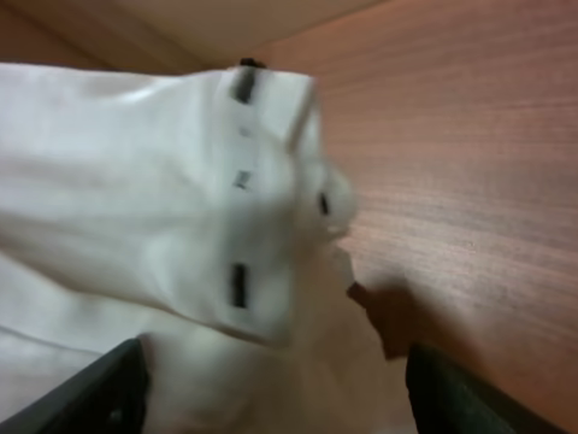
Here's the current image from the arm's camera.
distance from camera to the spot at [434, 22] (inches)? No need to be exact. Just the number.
14
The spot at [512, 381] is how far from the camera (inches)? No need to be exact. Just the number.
9
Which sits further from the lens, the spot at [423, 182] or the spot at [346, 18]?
spot at [346, 18]
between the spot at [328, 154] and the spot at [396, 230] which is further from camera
spot at [328, 154]
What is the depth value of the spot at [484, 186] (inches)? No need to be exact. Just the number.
11
